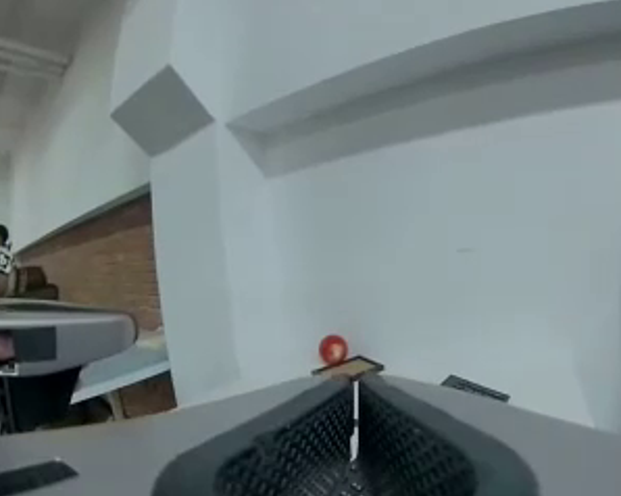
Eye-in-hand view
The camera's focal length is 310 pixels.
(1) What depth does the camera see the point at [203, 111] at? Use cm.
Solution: 88.7
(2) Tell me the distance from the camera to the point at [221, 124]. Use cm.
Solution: 91.4
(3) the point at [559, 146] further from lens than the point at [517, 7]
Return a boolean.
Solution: True
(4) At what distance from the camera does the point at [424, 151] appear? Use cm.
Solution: 72.6
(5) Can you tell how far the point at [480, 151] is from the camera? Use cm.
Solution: 64.7
